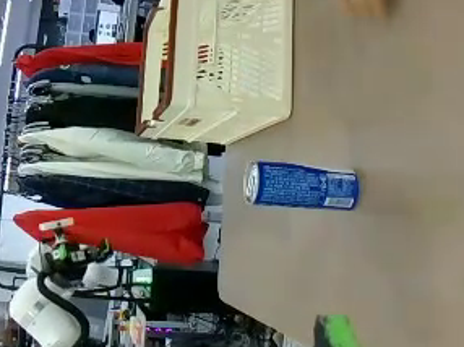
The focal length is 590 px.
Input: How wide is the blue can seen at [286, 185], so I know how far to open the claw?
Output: 48 millimetres
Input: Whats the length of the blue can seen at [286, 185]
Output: 141 millimetres
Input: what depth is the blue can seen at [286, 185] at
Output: 680 millimetres
